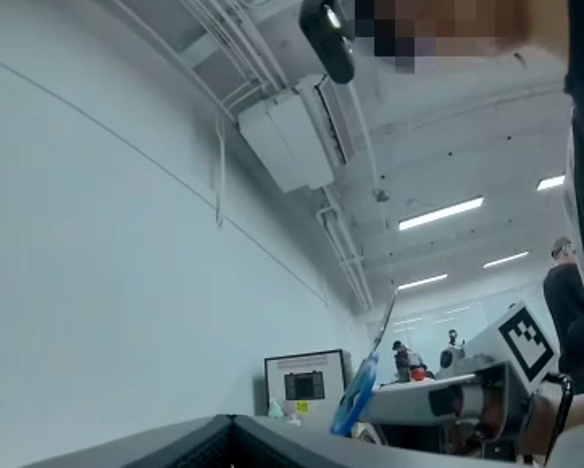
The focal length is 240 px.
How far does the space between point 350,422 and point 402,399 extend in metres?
0.044

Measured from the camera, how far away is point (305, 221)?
157.86 inches

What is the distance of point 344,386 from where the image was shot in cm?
104.5

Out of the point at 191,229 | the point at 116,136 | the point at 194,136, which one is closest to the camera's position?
the point at 116,136

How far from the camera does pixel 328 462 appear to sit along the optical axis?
53 mm

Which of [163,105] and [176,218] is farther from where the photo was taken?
[163,105]

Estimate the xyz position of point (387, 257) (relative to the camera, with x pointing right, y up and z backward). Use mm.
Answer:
(2312, -498, -5946)

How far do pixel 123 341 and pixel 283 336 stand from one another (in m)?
1.374

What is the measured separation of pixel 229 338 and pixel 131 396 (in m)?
0.651

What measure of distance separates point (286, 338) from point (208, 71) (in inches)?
89.93

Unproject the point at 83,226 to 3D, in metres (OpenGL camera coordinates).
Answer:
(-0.675, 0.061, -0.632)

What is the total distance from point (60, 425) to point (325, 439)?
0.748m

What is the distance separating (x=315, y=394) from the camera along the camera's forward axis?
3.458ft

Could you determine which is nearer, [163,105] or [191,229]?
[191,229]

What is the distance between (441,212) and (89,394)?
4.062m

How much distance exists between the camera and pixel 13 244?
397 millimetres

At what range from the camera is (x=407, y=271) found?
5932mm

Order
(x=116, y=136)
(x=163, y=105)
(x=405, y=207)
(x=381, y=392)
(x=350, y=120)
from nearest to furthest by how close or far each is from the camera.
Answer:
(x=381, y=392) < (x=116, y=136) < (x=163, y=105) < (x=350, y=120) < (x=405, y=207)

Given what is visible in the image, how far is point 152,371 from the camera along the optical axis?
659 millimetres

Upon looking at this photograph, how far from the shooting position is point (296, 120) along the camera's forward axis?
1.910 metres

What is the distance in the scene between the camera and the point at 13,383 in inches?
10.21

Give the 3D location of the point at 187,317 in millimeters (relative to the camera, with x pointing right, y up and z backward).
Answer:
(-443, -351, -940)

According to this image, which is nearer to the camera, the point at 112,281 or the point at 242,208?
the point at 112,281
